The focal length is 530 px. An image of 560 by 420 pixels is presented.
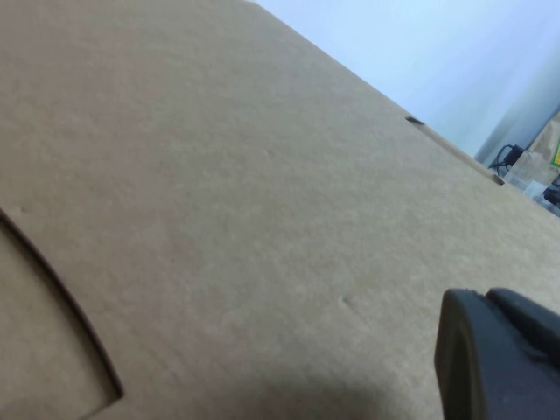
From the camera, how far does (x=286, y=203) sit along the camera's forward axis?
0.641ft

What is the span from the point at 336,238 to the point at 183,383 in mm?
85

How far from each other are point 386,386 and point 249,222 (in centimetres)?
6.8

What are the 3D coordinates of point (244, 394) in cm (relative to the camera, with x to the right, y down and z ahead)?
(-0.9, 4.1, 12.4)

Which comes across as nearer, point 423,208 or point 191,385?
point 191,385

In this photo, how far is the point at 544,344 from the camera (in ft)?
0.297

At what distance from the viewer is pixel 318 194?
20.9 cm

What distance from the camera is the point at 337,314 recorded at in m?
0.156

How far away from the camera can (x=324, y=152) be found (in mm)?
242

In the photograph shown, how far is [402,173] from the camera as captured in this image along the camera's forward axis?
254 millimetres

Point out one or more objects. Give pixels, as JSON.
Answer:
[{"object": "curved cut", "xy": [61, 298]}]

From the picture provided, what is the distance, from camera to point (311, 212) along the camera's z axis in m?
0.197

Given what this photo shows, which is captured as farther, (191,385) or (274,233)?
(274,233)

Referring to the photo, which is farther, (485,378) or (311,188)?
(311,188)

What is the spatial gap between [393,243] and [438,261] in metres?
0.019

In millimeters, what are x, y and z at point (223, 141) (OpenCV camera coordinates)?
(-24, -30, 216)

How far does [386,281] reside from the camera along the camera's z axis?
178mm

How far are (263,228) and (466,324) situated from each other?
91mm
